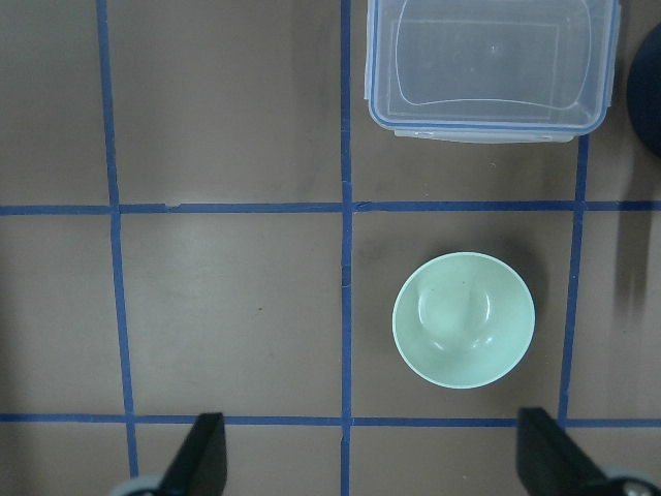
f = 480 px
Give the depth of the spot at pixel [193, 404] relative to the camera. About 21.4 inches
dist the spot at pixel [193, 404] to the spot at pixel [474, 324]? About 12.7 inches
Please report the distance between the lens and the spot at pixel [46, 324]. About 21.0 inches
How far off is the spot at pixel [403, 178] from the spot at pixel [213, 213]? About 8.0 inches
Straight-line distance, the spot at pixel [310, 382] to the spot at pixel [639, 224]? About 15.2 inches
